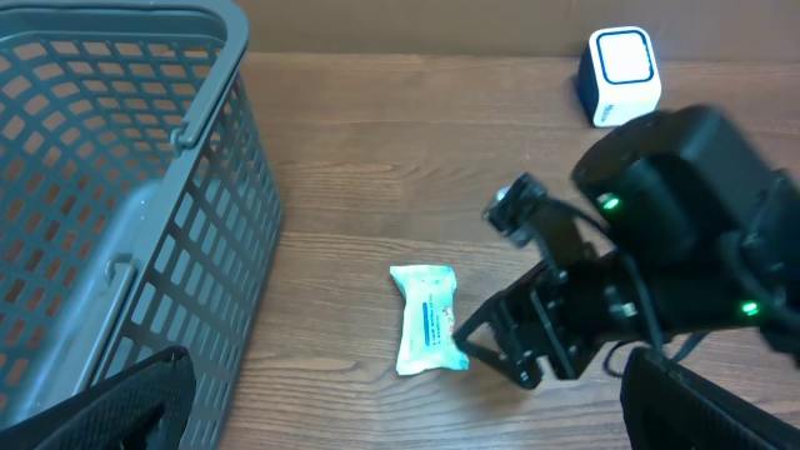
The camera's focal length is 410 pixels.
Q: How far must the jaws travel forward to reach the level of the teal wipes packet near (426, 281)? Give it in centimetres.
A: ~32.8 cm
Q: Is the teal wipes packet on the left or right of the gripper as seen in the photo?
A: Right
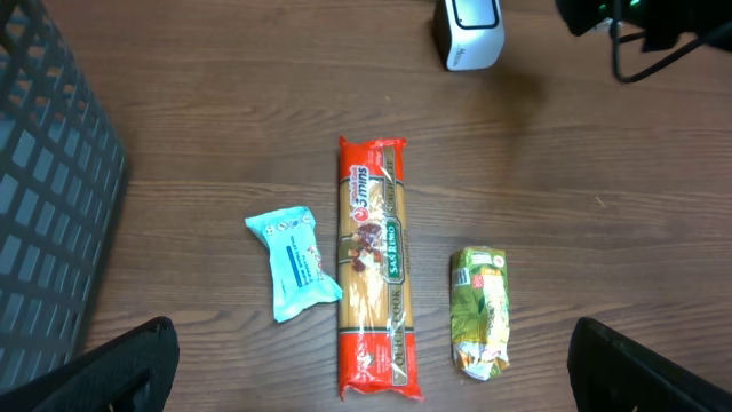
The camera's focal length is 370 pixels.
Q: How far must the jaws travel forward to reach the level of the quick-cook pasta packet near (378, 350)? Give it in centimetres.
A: ~21.0 cm
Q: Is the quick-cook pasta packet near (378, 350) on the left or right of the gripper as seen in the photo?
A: Right
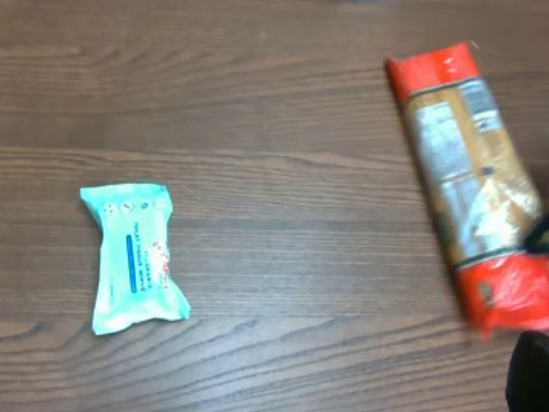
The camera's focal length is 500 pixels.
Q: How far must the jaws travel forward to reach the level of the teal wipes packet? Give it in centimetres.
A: ~24.7 cm
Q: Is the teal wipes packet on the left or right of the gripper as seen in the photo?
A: Left
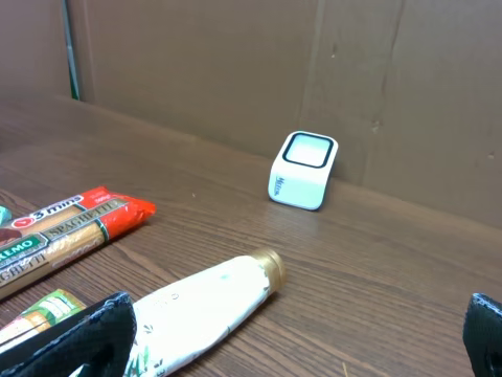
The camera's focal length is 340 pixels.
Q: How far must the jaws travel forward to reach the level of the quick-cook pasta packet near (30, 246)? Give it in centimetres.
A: ~19.9 cm
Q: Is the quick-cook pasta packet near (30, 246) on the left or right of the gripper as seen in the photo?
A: Left
